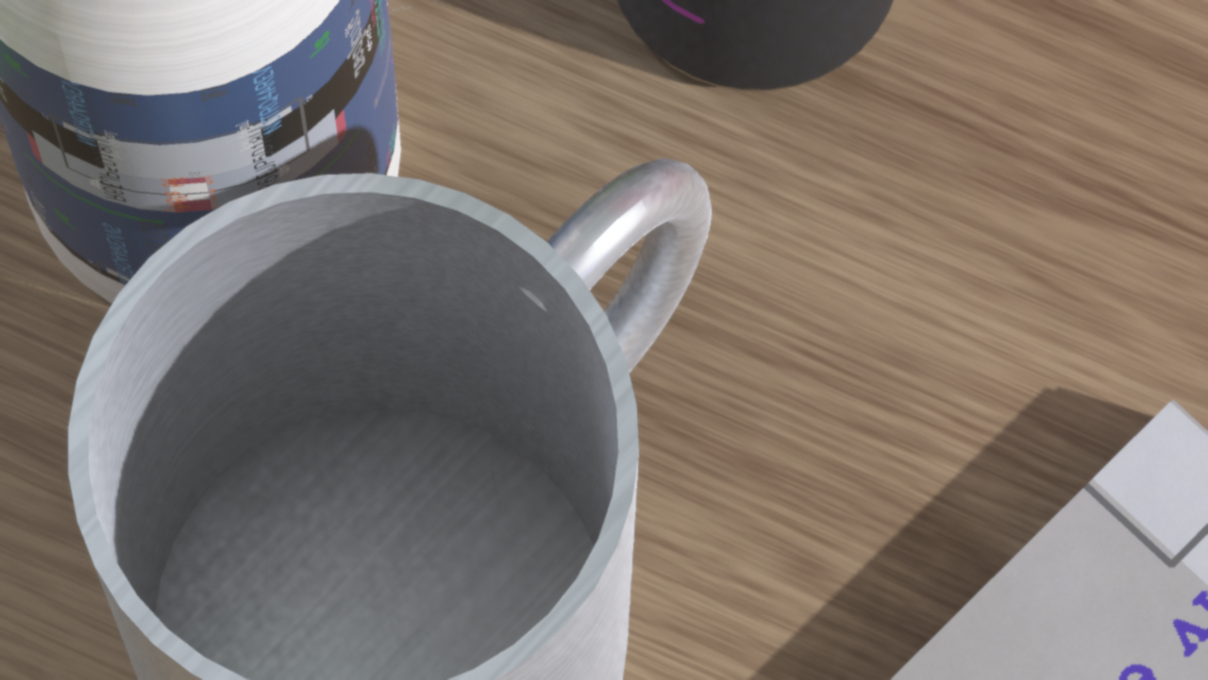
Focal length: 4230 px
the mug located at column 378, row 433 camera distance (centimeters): 73.5
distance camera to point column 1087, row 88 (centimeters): 76.1
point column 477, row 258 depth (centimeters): 65.0
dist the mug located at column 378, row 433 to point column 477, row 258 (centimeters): 9.1
